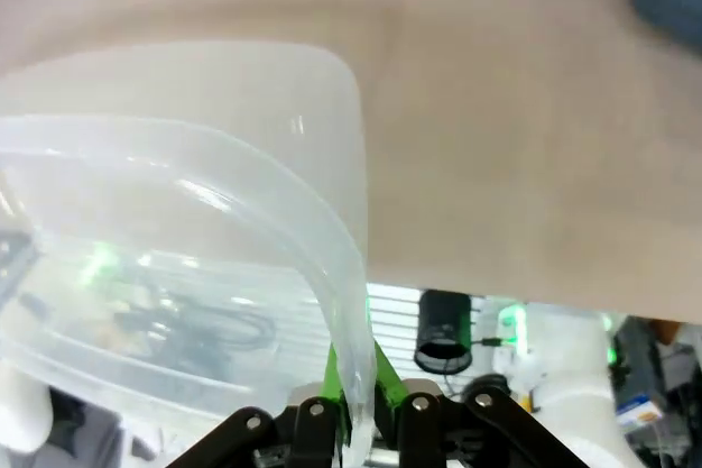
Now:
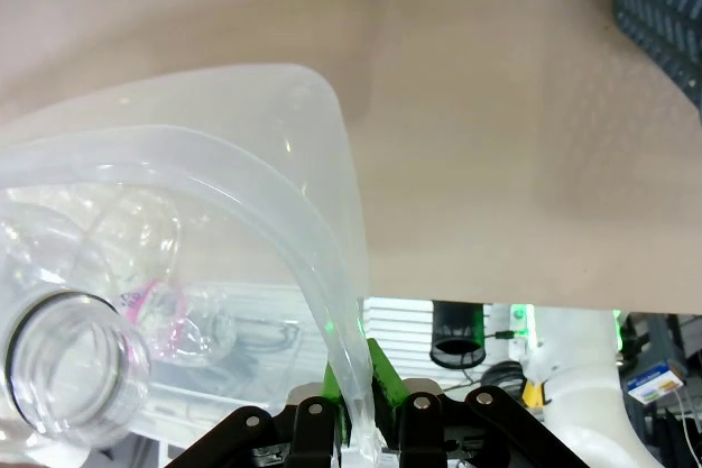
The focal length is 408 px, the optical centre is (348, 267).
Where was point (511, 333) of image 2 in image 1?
[499, 341]
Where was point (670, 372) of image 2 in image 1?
[649, 402]
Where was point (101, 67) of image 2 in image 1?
[111, 12]
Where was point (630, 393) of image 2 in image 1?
hidden
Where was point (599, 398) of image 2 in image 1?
[590, 407]
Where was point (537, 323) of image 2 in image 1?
[528, 328]
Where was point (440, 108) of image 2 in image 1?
[449, 73]
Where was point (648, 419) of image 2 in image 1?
hidden
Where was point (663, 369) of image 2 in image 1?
[643, 400]
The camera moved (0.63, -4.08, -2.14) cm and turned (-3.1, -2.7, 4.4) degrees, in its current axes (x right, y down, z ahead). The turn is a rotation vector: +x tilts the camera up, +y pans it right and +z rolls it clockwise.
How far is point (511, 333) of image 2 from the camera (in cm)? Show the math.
Match in image 1: (499, 341)
Lens distortion: too large to triangulate
Depth by eye ~ 56.8 cm
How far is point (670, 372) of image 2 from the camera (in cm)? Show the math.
Match in image 1: (649, 402)
Lens distortion: too large to triangulate
Depth by eye ~ 114.1 cm
